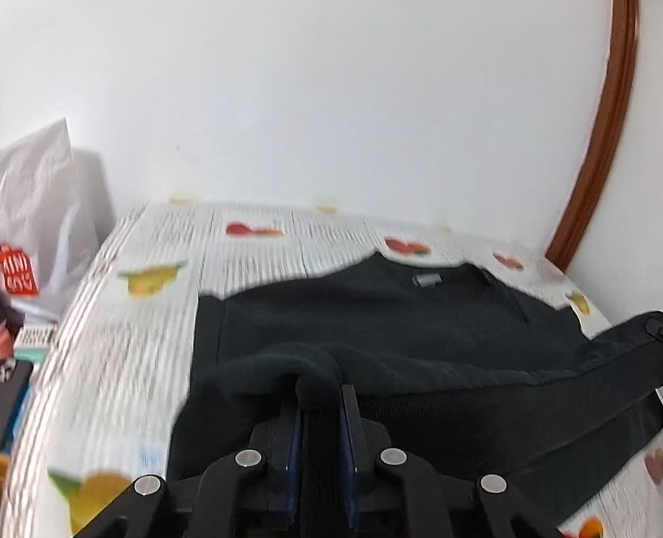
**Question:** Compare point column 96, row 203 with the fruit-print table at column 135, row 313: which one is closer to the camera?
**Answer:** fruit-print table at column 135, row 313

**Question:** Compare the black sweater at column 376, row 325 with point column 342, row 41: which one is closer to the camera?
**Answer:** black sweater at column 376, row 325

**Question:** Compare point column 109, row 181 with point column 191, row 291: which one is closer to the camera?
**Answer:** point column 191, row 291

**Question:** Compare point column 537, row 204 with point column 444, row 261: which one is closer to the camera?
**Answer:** point column 444, row 261

